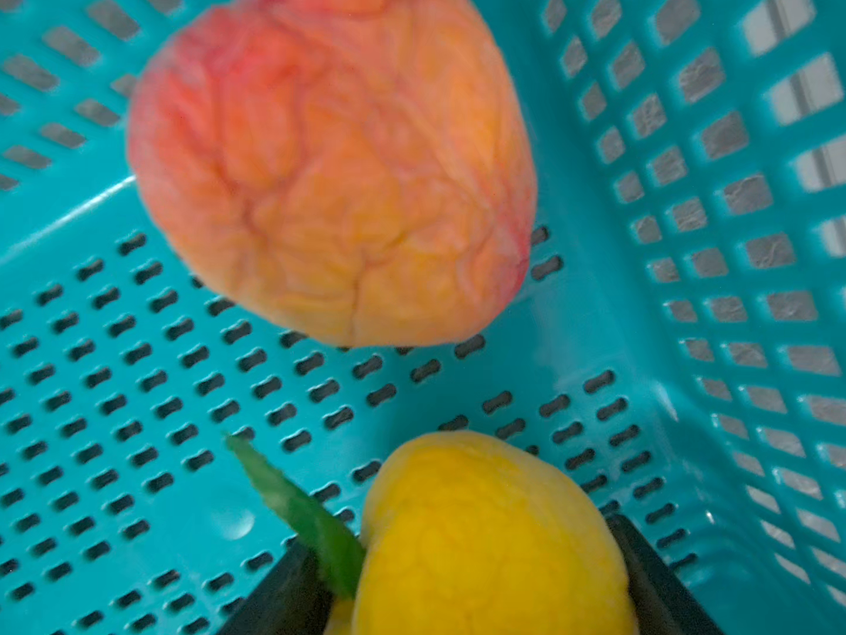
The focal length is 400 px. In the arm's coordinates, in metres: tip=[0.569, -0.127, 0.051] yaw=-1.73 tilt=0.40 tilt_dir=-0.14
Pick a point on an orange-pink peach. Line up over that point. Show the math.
Orange-pink peach: at (330, 171)
Going straight down, the gripper lands at: (468, 496)
Gap right in the image ~ -0.018 m
Gap up in the image ~ 0.073 m
Image right, in the arm's axes = (cos(yaw), sin(yaw)) = (cos(-1.73), sin(-1.73)) = (-0.159, -0.987)
Image up, in the arm's axes = (-sin(yaw), cos(yaw)) = (0.987, -0.159)
Move = gap right * image right + gap up * image up = -0.018 * (-0.159, -0.987) + 0.073 * (0.987, -0.159) = (0.075, 0.006) m
New position = tip + move = (0.569, -0.127) + (0.075, 0.006) = (0.644, -0.121) m
Distance to move = sqrt(0.075**2 + 0.006**2) = 0.075 m
Lined up before moving (within 0.02 m)? 0.075 >= 0.02, so no
